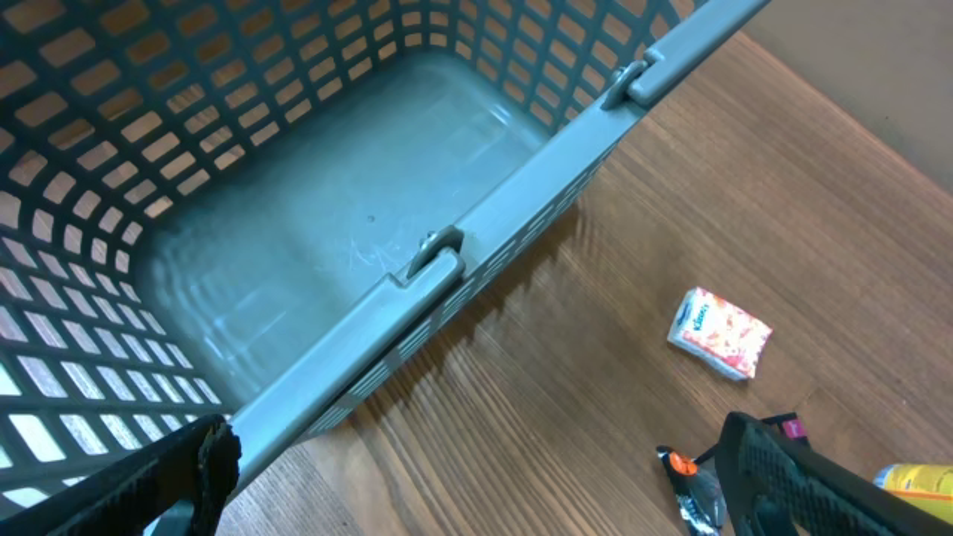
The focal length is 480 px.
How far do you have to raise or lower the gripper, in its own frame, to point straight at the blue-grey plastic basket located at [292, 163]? Go 3.3 centimetres down.
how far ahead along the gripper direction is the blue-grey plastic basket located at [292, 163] 36.1 centimetres or so.
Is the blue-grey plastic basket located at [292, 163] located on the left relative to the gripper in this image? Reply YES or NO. YES.
